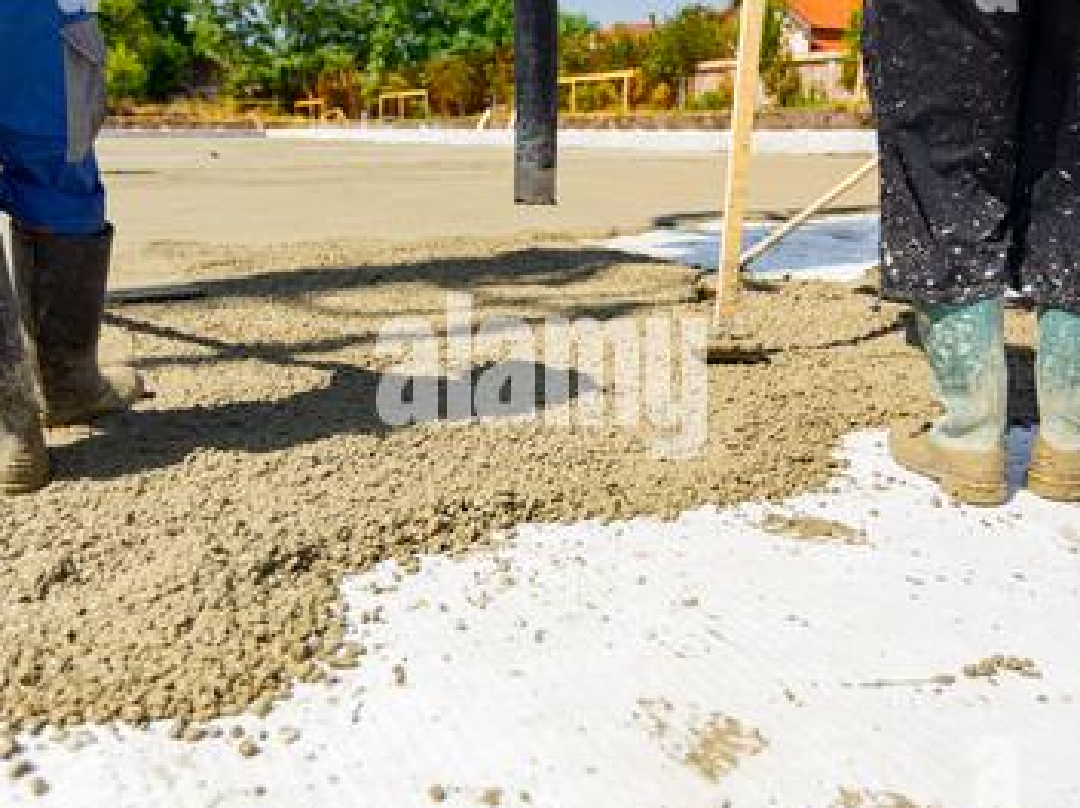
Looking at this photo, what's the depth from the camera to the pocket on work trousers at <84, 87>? approx. 1.568 metres
